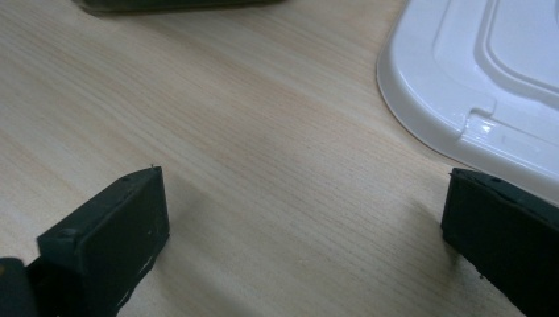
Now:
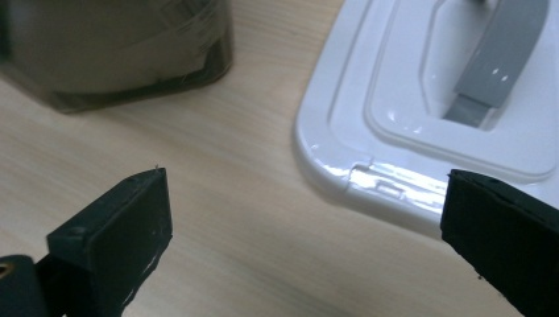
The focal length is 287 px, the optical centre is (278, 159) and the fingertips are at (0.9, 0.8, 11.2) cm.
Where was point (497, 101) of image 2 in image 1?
out of view
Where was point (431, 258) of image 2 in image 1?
out of view
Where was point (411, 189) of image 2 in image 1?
[547, 147]
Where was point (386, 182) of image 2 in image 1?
[515, 135]
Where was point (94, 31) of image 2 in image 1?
out of view
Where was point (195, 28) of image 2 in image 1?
out of view
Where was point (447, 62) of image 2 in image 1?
out of view
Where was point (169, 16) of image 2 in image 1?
out of view
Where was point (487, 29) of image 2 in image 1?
out of view
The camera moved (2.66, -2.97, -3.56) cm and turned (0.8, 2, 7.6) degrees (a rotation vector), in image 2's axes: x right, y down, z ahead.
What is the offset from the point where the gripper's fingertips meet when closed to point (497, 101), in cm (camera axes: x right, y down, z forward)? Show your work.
Match in image 1: out of view, so can't triangulate
Estimated depth ≈ 14.4 cm
Right of the camera = (x − centre x) × depth ÷ focal length = (497 − 278) × 14.4 ÷ 287 = 11.0 cm
Down from the camera = (y − centre y) × depth ÷ focal length = (101 − 159) × 14.4 ÷ 287 = -2.9 cm
Offset = (right, down, depth) − fingertips = (11.0, -2.9, 14.4) − (0.9, 0.8, 11.2) = (10.1, -3.7, 3.2) cm
Between the fingers? no
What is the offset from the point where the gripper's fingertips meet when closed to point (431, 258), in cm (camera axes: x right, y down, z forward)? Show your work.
Match in image 1: out of view, so can't triangulate
Estimated depth ≈ 13.5 cm
Right of the camera = (x − centre x) × depth ÷ focal length = (431 − 278) × 13.5 ÷ 287 = 7.2 cm
Down from the camera = (y − centre y) × depth ÷ focal length = (258 − 159) × 13.5 ÷ 287 = 4.7 cm
Offset = (right, down, depth) − fingertips = (7.2, 4.7, 13.5) − (0.9, 0.8, 11.2) = (6.3, 3.9, 2.3) cm
Between the fingers? no
